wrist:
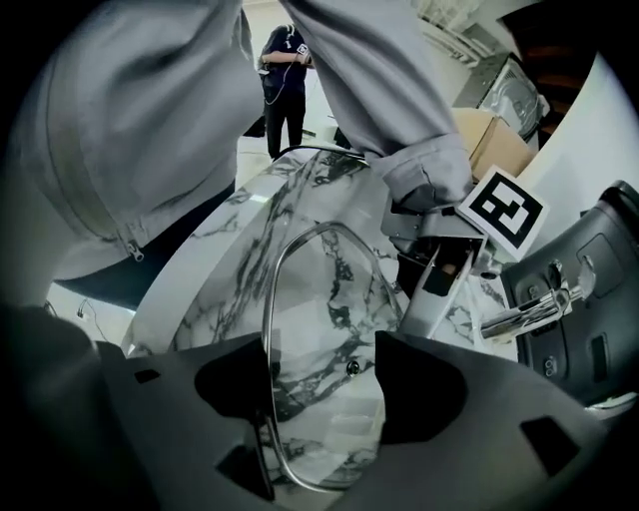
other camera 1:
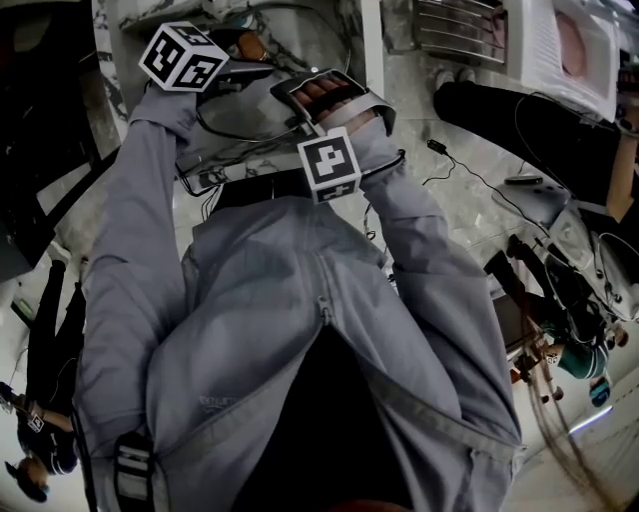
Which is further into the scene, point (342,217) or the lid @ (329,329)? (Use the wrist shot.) Point (342,217)
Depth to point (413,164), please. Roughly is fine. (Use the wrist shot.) 114 mm
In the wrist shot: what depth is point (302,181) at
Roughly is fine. 193 mm
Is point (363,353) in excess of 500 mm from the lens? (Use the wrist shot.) No
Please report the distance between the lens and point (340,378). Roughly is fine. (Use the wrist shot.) 197 mm
